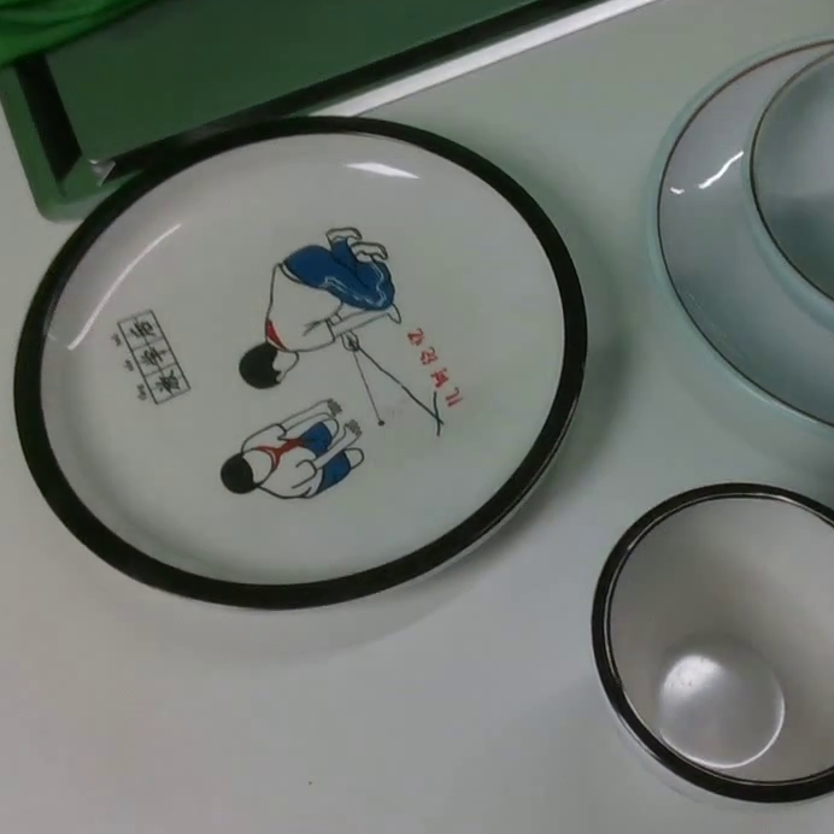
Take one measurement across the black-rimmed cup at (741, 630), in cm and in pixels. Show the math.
Physical size ≈ 7.6 cm
Edges: (708, 789), (771, 487)
Apparent size = √((771 - 708)² + (789 - 487)²) = 309 px
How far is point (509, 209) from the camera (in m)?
0.389
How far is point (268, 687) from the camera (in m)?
0.332
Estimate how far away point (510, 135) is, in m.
0.435
